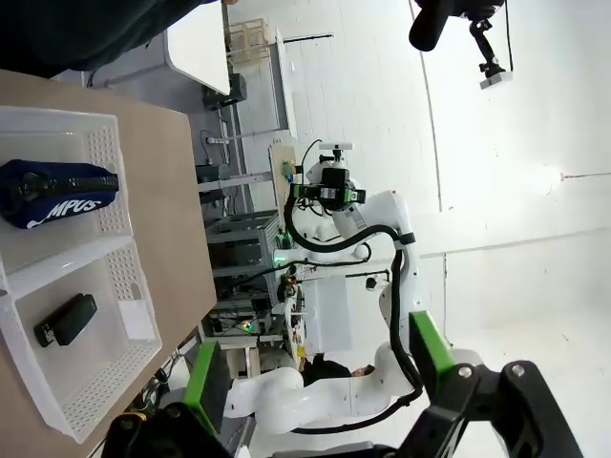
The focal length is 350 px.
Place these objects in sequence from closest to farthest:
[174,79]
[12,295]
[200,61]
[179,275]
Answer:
[12,295]
[179,275]
[200,61]
[174,79]

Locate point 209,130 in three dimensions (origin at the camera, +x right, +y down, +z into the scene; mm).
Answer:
(-999, -1074, 3364)

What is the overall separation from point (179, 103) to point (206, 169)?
0.85 m

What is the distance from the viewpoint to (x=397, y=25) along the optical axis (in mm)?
3368

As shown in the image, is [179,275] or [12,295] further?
[179,275]

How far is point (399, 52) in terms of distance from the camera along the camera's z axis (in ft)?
11.26

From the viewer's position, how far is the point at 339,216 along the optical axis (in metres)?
0.83

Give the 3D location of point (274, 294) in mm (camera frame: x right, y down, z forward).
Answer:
(-232, 430, 2469)

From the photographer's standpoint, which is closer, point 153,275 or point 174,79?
point 153,275

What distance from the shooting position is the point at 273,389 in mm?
845

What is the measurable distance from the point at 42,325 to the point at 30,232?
0.13m

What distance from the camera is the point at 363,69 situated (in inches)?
139.10

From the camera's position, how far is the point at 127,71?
1.84 meters

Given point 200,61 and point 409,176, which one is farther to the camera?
point 409,176

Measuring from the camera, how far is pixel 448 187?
3.66 metres

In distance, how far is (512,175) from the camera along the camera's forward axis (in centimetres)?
350.2

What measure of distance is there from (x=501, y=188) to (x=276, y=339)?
2.99m

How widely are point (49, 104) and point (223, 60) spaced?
3.580ft

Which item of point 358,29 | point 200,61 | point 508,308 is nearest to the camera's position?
point 200,61

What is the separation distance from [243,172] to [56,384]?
3662 mm

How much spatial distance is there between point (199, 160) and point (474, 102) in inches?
119.04

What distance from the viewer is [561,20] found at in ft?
9.66

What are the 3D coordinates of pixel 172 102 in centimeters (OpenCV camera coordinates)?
(-111.9, -110.1, 259.8)
